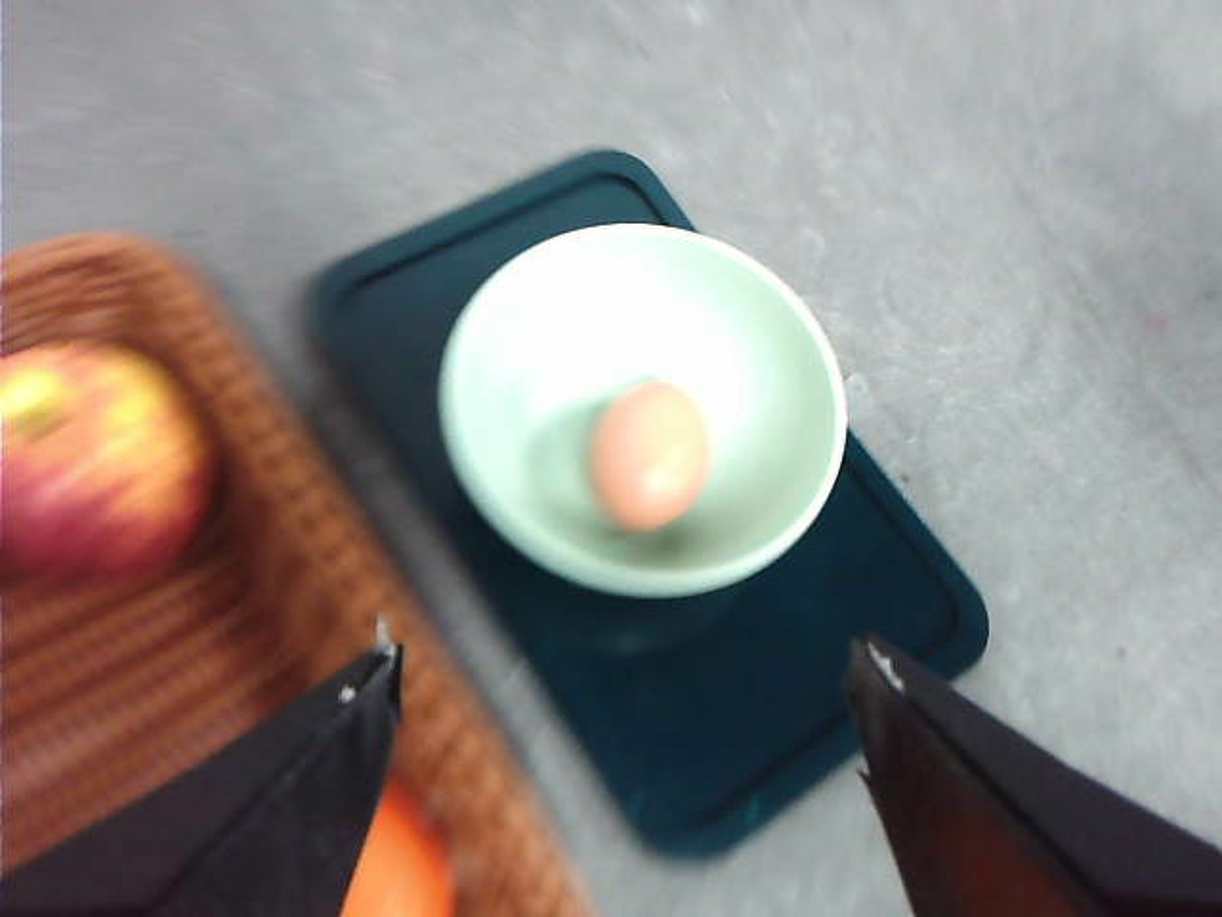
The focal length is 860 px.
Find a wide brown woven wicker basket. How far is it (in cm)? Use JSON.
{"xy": [134, 679], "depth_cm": 28.1}
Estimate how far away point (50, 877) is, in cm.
7.1
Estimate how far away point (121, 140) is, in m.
0.367
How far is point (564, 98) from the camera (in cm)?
41.2
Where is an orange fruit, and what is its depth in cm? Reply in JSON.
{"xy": [401, 879], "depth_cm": 22.6}
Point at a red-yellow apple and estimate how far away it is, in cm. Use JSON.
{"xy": [107, 467], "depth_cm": 24.2}
